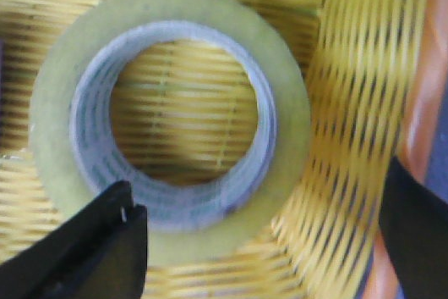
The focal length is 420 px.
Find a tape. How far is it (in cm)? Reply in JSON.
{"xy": [199, 222], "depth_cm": 17.2}
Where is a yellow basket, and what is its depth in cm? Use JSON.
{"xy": [352, 36], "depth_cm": 19.3}
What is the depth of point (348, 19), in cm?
19.7
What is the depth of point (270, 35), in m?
0.170
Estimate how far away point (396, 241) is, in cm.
10.5
